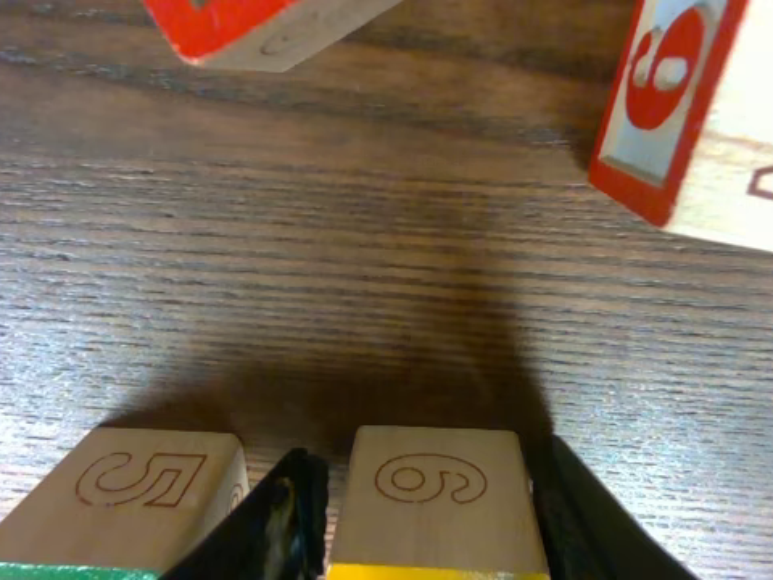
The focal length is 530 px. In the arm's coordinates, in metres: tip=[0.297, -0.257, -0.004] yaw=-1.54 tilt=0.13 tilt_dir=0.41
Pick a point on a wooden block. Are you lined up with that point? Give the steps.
Wooden block: pixel (759, 152)
Spot straight below the gripper: (408, 459)
Gap right in the picture ≈ 0.033 m
Gap up in the picture ≈ 0.061 m
Picture right, in the arm's axes = (cos(yaw), sin(yaw)) = (cos(-1.54), sin(-1.54)) = (0.031, -1.000)
Picture up, in the arm's axes = (-sin(yaw), cos(yaw)) = (1.000, 0.031)
Move = gap right · picture right + gap up · picture up = 0.033 · (0.031, -1.000) + 0.061 · (1.000, 0.031) = (0.062, -0.031) m
New position = tip + move = (0.297, -0.257) + (0.062, -0.031) = (0.359, -0.288) m
Distance to move = √(0.062² + (-0.031)²) = 0.069 m
Lined up (within 0.02 m)? 0.069 ≥ 0.02, so no
